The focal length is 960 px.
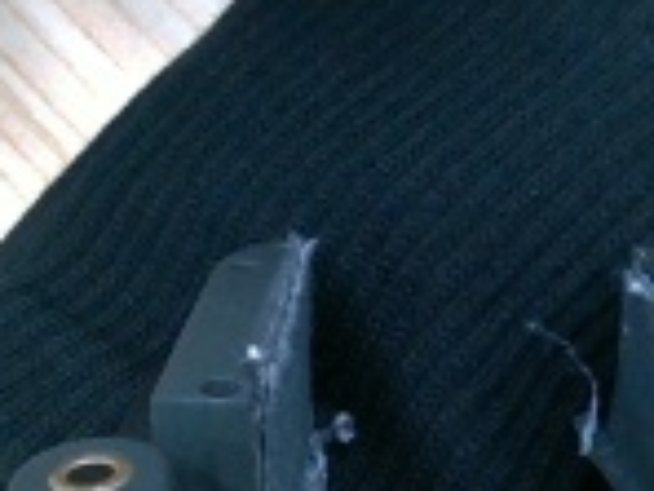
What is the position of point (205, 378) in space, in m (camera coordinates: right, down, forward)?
(-0.009, 0.010, 0.071)

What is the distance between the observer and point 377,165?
0.376 ft

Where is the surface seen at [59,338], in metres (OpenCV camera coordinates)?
(-0.029, 0.010, 0.106)

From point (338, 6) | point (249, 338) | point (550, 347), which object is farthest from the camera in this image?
point (338, 6)

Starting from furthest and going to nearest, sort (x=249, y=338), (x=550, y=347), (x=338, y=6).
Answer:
(x=338, y=6)
(x=550, y=347)
(x=249, y=338)

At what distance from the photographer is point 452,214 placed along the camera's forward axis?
0.109 metres

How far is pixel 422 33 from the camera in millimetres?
127

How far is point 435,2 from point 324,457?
6.5cm

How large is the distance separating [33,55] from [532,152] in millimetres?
84

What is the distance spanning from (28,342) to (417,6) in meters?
0.066

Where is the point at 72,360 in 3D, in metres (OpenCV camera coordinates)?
(-0.027, 0.012, 0.105)

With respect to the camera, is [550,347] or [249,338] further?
[550,347]

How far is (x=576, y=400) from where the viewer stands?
0.098m

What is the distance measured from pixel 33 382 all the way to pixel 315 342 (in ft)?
0.099

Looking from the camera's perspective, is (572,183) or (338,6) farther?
(338,6)

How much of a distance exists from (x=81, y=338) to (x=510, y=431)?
0.047 meters

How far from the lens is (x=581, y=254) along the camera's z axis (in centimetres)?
10.5

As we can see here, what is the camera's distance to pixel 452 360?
0.100 metres

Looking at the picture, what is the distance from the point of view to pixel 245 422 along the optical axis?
2.69 inches

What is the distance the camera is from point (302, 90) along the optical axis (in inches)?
4.86

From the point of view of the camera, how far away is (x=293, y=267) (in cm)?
9.2

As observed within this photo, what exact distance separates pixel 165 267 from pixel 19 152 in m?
0.046
